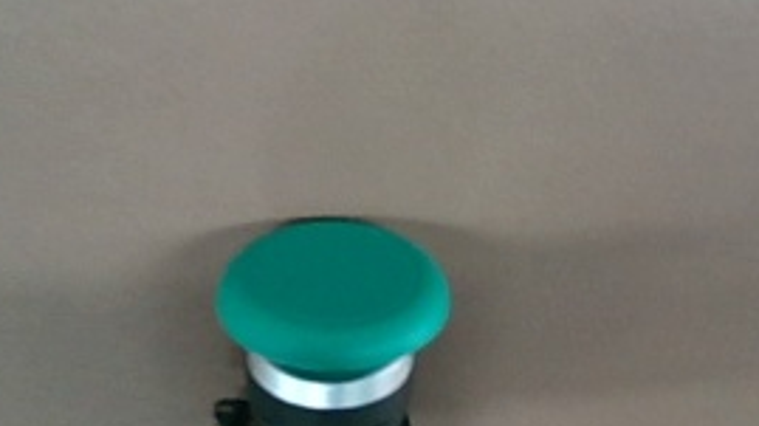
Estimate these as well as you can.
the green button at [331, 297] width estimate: 3.9 centimeters
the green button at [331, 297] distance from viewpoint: 18.2 centimeters
